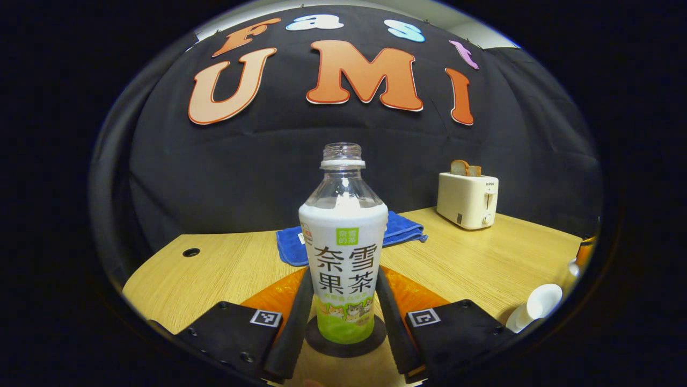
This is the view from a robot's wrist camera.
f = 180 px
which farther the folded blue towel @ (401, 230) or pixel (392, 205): Pixel (392, 205)
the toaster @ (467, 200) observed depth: 393 millimeters
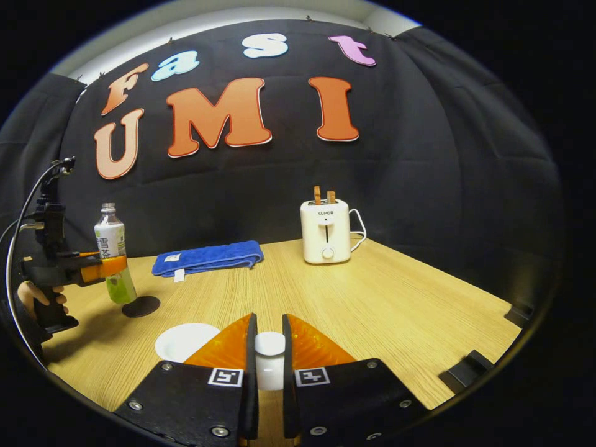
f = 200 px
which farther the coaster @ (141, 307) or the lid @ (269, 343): The coaster
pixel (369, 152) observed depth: 691 millimeters
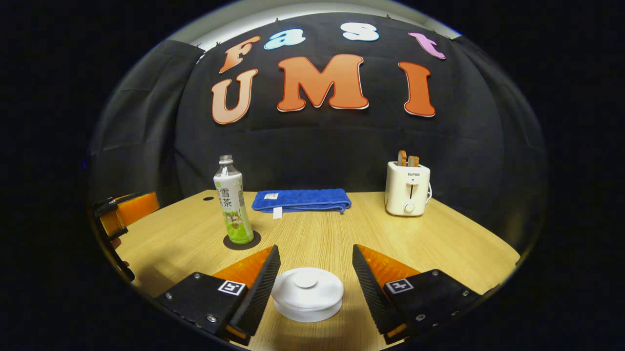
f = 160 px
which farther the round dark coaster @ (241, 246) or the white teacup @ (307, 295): The round dark coaster
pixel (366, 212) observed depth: 476 millimeters
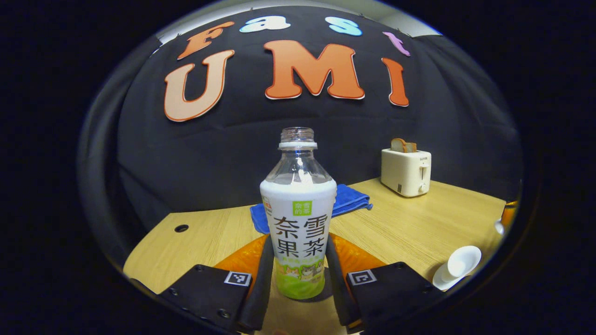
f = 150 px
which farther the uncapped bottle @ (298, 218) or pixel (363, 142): Pixel (363, 142)
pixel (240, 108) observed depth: 446 millimeters
